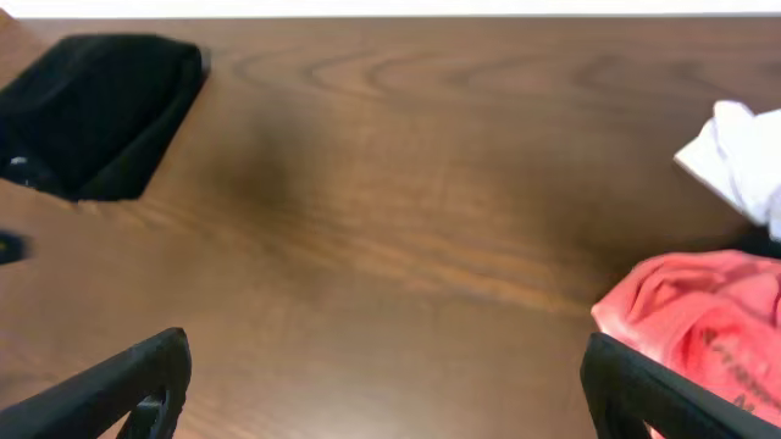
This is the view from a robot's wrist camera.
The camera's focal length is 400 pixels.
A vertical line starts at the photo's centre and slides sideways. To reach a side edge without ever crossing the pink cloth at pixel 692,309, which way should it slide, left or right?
left

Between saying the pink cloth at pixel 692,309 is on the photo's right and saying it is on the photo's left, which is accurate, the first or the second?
the first

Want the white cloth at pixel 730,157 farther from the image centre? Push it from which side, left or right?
left

